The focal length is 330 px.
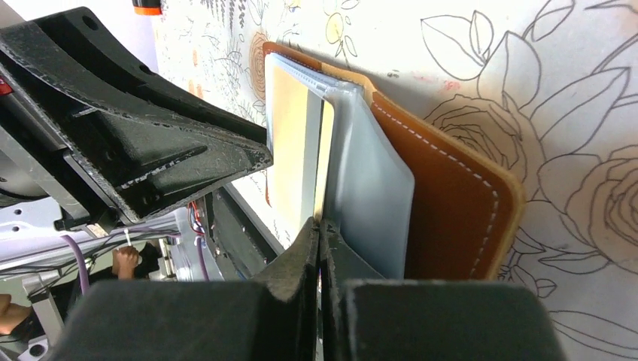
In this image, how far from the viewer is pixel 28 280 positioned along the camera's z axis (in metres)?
0.672

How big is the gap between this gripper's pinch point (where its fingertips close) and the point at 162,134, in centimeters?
9.1

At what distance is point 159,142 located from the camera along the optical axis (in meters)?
0.163

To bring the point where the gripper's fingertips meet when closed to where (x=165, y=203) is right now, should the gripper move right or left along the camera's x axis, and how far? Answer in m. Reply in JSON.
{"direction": "left", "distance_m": 0.085}

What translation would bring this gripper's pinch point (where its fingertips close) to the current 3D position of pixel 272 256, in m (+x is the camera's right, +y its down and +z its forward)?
(-0.038, 0.038, 0.105)

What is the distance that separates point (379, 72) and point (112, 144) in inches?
5.33

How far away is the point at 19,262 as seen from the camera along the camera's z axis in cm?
63.9

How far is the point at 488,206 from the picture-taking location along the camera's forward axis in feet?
0.272

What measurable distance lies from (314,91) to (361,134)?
2.7cm

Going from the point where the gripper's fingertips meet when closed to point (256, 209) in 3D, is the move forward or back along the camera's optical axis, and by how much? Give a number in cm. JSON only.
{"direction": "forward", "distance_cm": 10.9}

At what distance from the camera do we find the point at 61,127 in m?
0.141

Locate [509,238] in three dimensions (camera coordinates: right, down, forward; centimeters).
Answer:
(4.7, 1.4, 8.2)

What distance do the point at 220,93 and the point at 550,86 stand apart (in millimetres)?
260

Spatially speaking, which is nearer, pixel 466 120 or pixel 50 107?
pixel 466 120

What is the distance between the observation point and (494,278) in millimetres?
87

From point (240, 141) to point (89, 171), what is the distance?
0.072 meters

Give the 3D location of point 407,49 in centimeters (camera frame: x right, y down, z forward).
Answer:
(2.7, -4.3, 10.2)

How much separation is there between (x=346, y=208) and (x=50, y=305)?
0.882 metres

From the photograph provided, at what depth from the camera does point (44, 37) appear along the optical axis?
0.137 metres

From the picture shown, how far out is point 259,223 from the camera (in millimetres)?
262

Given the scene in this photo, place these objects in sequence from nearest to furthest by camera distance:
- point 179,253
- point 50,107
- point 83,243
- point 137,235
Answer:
point 50,107 → point 83,243 → point 137,235 → point 179,253

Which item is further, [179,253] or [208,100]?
[179,253]

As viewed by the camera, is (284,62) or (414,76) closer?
(414,76)

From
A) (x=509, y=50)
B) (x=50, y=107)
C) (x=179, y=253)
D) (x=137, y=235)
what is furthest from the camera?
(x=179, y=253)

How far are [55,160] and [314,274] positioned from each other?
0.147 metres

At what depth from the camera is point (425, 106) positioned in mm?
100

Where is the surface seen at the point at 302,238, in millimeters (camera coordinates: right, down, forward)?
(-7, 19, 113)
